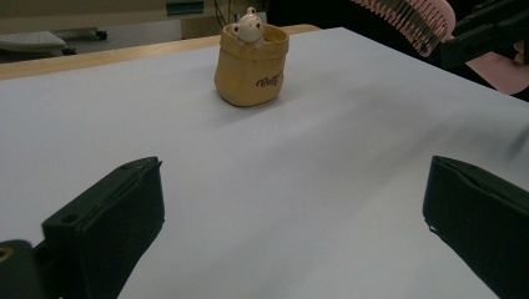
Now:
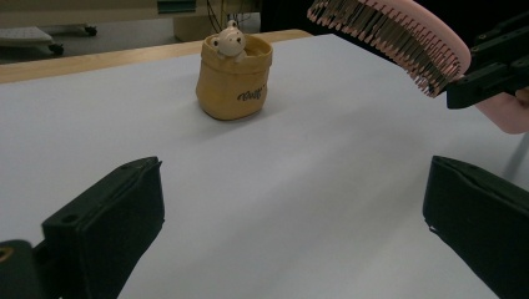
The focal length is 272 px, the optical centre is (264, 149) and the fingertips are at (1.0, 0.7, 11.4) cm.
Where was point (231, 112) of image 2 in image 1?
[250, 98]
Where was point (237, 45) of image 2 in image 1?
[257, 31]
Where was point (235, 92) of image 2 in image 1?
[253, 79]
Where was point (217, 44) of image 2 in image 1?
[237, 30]
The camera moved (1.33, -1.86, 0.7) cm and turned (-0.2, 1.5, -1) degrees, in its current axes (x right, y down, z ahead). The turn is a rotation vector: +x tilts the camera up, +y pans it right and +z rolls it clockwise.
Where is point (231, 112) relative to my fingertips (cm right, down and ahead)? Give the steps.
In image 1: (250, 98)
Lens distortion: small, but the parallax is too slight for a reliable depth
Depth ≈ 30.7 cm
Right of the camera = (x − centre x) × depth / focal length = (231 − 264) × 30.7 / 272 = -3.7 cm
Down from the camera = (y − centre y) × depth / focal length = (112 − 149) × 30.7 / 272 = -4.2 cm
Offset = (right, down, depth) − fingertips = (-3.7, -4.2, 30.7) − (1.0, 0.7, 11.4) = (-4.7, -4.9, 19.3) cm
Would the fingertips close on that exact spot? no
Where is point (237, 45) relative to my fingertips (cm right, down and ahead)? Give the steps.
In image 1: (257, 31)
Lens distortion: small
With the camera's turn undone = (257, 31) rotated by (0.2, -1.5, 1) degrees = (252, 30)
Shift in x = 252 − 237 = 15 px
Pixels from centre = 252 − 264 = -12 px
Depth = (focal length × move right − pixels from centre × move ahead) / shift = (272 × 1.33 − (-12) × 0.7) / 15 = (361.76 − (-8.4)) / 15 = 370.16 / 15 = 24.7 cm
Right of the camera = (x − centre x) × depth / focal length = (237 − 264) × 24.7 / 272 = -2.5 cm
Down from the camera = (y − centre y) × depth / focal length = (45 − 149) × 24.7 / 272 = -9.4 cm
Offset = (right, down, depth) − fingertips = (-2.5, -9.4, 24.7) − (1.0, 0.7, 11.4) = (-3.5, -10.1, 13.3) cm
Would the fingertips close on that exact spot? no
